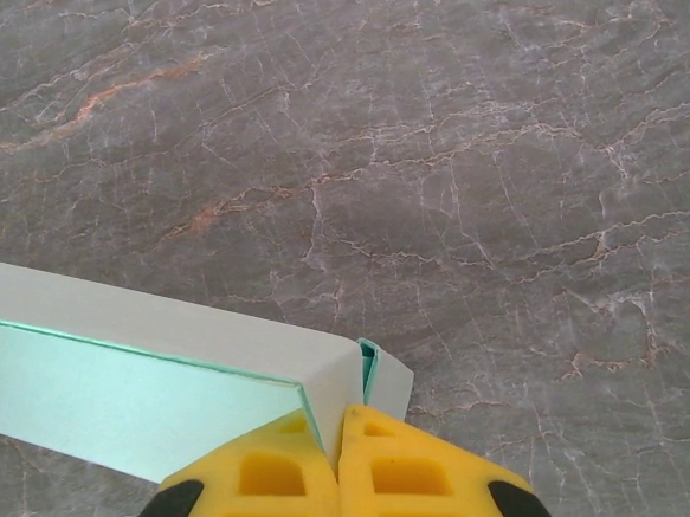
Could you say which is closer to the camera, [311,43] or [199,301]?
[199,301]

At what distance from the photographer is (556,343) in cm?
20.2

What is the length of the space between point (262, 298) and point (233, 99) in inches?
4.67

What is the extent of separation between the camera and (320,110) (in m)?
0.25

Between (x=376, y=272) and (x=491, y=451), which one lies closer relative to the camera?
(x=491, y=451)

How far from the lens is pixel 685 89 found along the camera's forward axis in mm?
223

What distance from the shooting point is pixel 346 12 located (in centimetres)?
26.8

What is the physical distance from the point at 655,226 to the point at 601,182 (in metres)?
0.03

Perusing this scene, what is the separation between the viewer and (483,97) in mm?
239

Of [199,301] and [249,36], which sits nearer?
[199,301]

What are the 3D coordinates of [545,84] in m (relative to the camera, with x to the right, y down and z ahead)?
(0.103, -0.090, 0.236)

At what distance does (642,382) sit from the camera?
0.631 ft

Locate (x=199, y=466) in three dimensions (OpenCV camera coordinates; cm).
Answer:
(-2.1, 3.1, 6.8)

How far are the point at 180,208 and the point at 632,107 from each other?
23.7 centimetres

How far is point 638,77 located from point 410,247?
144 mm

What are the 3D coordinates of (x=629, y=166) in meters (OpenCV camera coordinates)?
(0.135, -0.044, 0.218)

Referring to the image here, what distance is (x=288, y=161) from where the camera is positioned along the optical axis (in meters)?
0.25

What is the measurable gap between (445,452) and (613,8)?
0.875 feet

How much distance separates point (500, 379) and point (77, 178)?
9.97 inches

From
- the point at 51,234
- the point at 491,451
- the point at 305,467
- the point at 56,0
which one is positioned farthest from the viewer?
the point at 56,0

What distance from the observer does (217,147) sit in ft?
0.84

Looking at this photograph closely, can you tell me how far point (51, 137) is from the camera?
278 millimetres

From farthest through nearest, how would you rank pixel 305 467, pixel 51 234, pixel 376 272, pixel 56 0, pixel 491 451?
pixel 56 0, pixel 51 234, pixel 376 272, pixel 491 451, pixel 305 467
